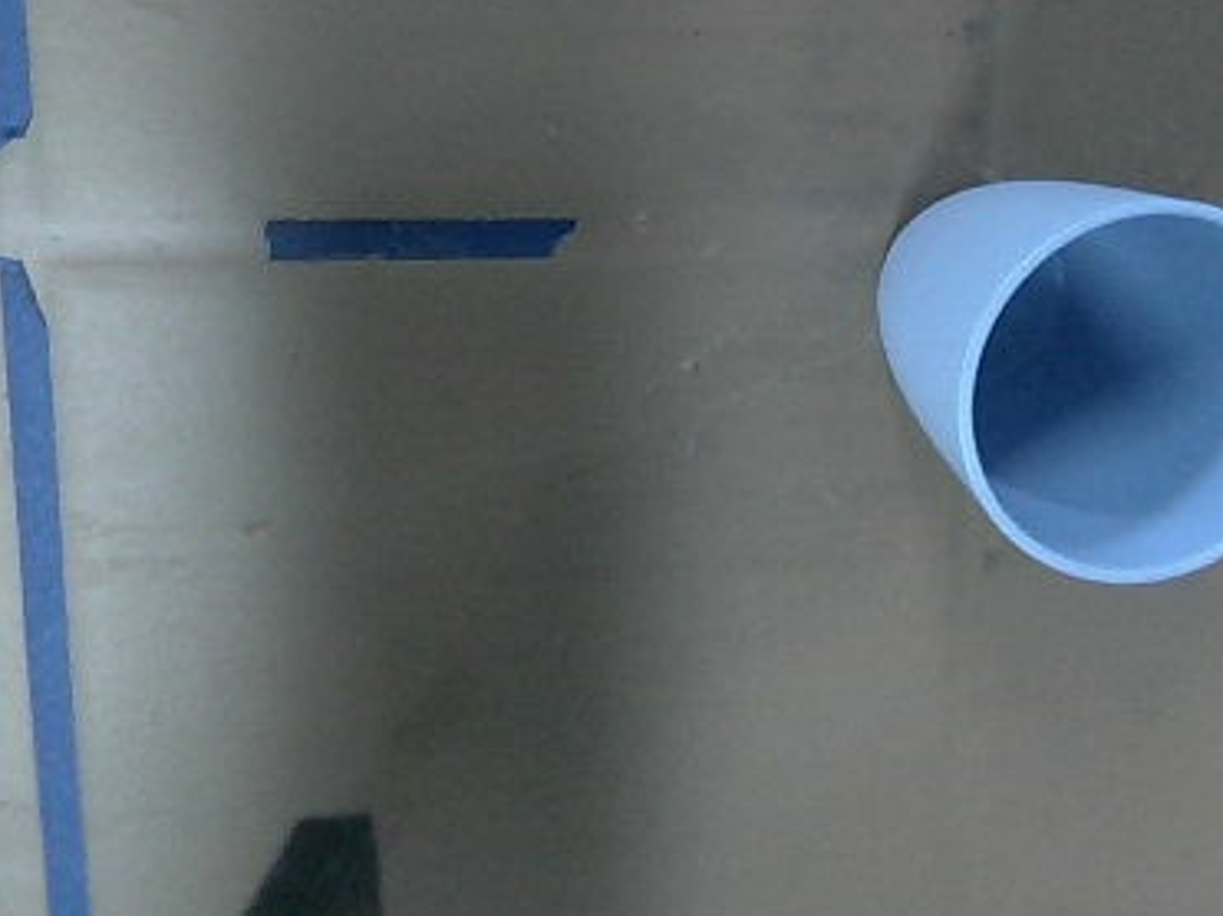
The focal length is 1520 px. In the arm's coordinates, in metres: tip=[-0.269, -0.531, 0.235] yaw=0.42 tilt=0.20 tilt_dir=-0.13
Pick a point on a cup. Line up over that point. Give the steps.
Cup: pixel (1109, 354)
Spot straight below the gripper: (628, 319)
Gap right in the picture ~ 0.120 m
Gap up in the picture ~ -0.010 m
Picture right, in the arm's axes = (cos(yaw), sin(yaw)) = (cos(0.42), sin(0.42)) = (0.913, 0.408)
Picture up, in the arm's axes = (-sin(yaw), cos(yaw)) = (-0.408, 0.913)
Move = gap right * picture right + gap up * picture up = 0.120 * (0.913, 0.408) + (-0.010) * (-0.408, 0.913) = (0.114, 0.040) m
Target = tip + move = (-0.269, -0.531) + (0.114, 0.040) = (-0.155, -0.491) m
Length of the move = sqrt(0.114**2 + 0.040**2) = 0.121 m
Already lined up (within 0.02 m)? 0.121 >= 0.02, so no
